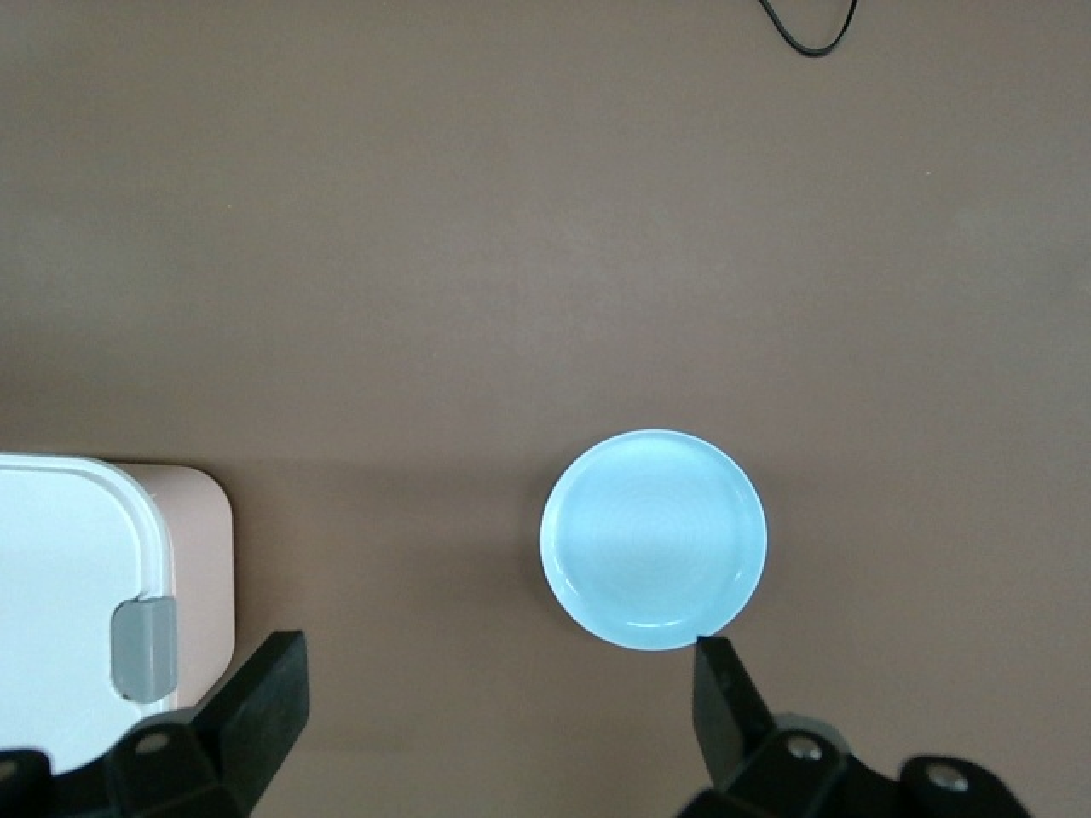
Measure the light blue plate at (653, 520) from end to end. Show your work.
Physical span ≈ 18.5 cm
Endpoints: (541, 540), (766, 540)
Span in the image = 766 − 541 = 225 px
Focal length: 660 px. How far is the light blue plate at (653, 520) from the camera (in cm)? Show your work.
Distance = focal length × physical span / span in the image = 660 × 18.5 / 225 = 54.3 cm
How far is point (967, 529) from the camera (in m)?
0.547
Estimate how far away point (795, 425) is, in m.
0.546
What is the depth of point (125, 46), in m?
0.542
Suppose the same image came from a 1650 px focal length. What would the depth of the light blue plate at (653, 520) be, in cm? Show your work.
Distance = focal length × physical span / span in the image = 1650 × 18.5 / 225 = 135.7 cm
